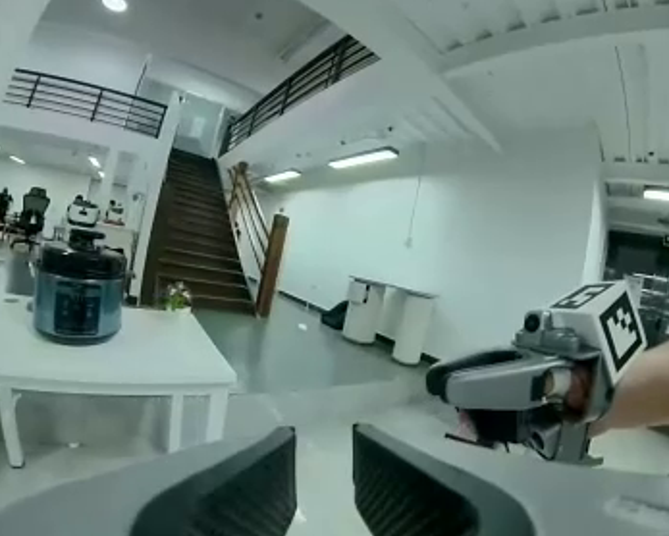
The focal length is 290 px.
Input: how far away is the spot at pixel x=282, y=292 from the camera in this shot
Report lengths in feet. No need to be exact. Number only.
Output: 19
Input: ok so the spot at pixel x=166, y=336 and the spot at pixel x=290, y=207, which one is further away from the camera in this shot
Output: spot at pixel x=290, y=207
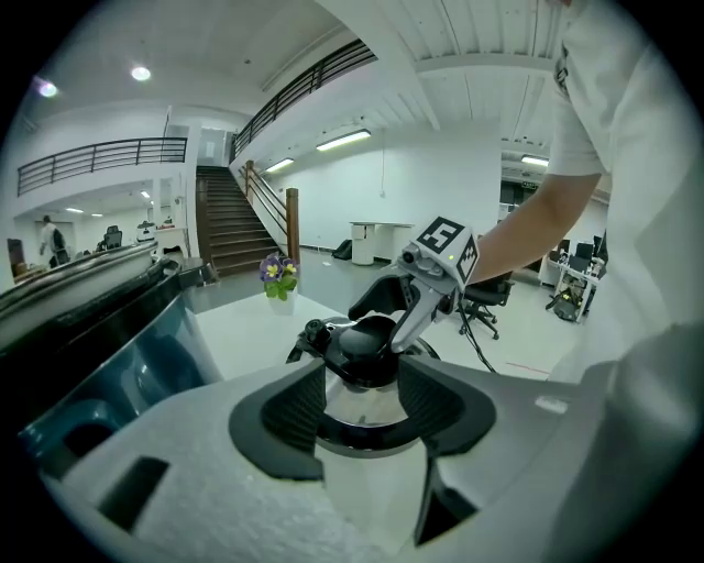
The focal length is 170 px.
Input: how far away is the spot at pixel x=249, y=148 from the camera in this shot
Report lengths in feet. No need to be exact. Number only.
Output: 10
Input: ok so the spot at pixel x=284, y=285 and the spot at pixel x=212, y=186, which one is further away from the camera in this shot
Output: spot at pixel x=212, y=186
